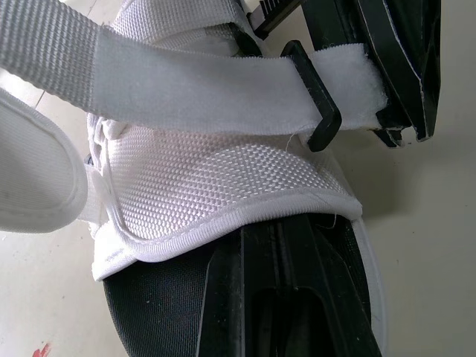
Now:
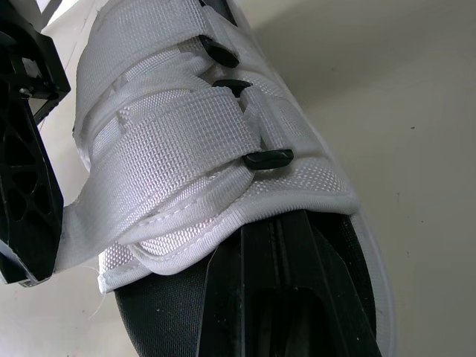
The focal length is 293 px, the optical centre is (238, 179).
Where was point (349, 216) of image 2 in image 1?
[351, 221]
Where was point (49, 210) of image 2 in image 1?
moved
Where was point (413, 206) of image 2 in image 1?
[410, 219]
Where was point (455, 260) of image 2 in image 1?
[448, 275]
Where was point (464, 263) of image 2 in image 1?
[457, 278]
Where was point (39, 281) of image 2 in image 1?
moved
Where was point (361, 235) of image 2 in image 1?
[360, 241]
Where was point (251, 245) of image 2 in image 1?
on the gripper
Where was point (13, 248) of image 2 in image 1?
moved
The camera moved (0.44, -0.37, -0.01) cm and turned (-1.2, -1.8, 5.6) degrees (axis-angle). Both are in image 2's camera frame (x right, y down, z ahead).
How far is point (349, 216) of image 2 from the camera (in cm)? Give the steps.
In image 1: (351, 221)
Lens distortion: small
With the camera's turn undone = (351, 221) rotated by (1.2, 1.8, -5.6) degrees = (365, 203)
Parallax in x = 365 - 349 = 16 px
Pixels from centre = 365 - 238 = 127 px
Depth = (focal length * move right - pixels from centre * move ahead) / parallax = (293 * 0.44 - 127 * (-0.01)) / 16 = (128.92 - (-1.27)) / 16 = 130.19 / 16 = 8.1 cm
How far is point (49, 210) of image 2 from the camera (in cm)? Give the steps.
In image 1: it moved, so can't triangulate
Depth by eye: about 9.5 cm
